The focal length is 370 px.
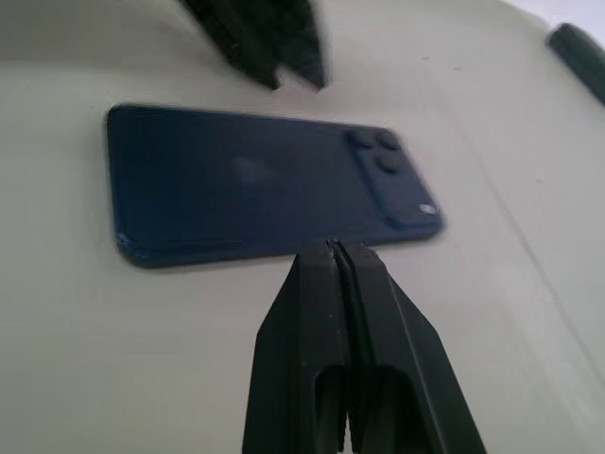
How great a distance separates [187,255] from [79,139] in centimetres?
7.6

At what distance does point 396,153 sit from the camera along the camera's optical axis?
0.782 feet

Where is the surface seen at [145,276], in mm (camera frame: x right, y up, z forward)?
(-58, -19, 141)

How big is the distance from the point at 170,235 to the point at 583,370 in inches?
9.10

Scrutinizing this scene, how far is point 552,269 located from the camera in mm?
255

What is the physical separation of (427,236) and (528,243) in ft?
0.311

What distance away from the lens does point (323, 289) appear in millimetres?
71

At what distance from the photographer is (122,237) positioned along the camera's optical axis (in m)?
0.139

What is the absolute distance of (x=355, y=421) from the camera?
0.063 meters

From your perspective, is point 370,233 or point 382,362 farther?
point 370,233

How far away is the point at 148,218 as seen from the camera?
14.7 cm

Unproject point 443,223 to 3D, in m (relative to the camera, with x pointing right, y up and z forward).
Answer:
(0.093, 0.001, 0.240)

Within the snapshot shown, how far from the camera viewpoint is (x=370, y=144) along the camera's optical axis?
0.232 metres

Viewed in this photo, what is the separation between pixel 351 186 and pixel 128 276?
0.122 metres

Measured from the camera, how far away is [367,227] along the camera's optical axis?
0.639ft

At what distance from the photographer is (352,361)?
0.198 ft

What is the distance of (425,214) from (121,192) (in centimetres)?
16.2

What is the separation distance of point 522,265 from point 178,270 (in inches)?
8.50

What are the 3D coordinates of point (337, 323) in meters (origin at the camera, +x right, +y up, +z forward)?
(0.007, -0.017, 0.064)
